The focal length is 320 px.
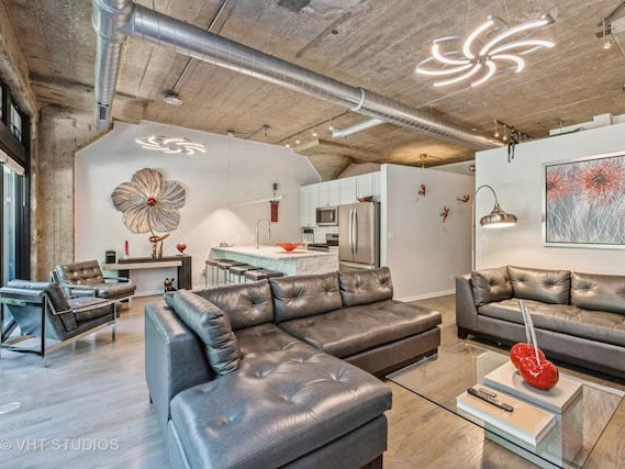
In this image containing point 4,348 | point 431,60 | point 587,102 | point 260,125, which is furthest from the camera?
point 260,125

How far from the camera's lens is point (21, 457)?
1.93 meters

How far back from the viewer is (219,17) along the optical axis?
116 inches

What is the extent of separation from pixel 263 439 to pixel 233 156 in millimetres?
6664

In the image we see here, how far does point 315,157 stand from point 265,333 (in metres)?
6.26

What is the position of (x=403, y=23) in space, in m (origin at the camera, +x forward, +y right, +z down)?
(3.01, 0.87, -2.01)

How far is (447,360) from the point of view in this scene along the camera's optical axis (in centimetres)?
257

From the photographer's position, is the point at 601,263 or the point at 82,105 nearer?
the point at 601,263

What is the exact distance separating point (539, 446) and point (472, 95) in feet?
14.4

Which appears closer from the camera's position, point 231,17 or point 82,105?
point 231,17

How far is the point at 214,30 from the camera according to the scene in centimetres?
317

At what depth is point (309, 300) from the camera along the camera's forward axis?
3.19 m

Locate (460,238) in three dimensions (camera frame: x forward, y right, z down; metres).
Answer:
(6.80, 3.19, 0.10)

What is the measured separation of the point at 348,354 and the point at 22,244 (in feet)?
17.2

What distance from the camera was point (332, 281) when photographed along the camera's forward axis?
11.3ft

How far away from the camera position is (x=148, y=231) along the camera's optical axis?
634cm

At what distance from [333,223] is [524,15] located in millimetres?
4824

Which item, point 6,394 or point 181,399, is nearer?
point 181,399

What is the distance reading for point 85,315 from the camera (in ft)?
11.7

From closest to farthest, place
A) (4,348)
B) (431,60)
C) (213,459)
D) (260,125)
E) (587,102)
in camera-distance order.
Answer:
(213,459) → (431,60) → (4,348) → (587,102) → (260,125)

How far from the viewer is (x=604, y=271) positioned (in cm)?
384

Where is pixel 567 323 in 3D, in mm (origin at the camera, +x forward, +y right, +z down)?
(3097, 2499, 872)

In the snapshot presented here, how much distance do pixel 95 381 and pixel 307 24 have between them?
3.82 m
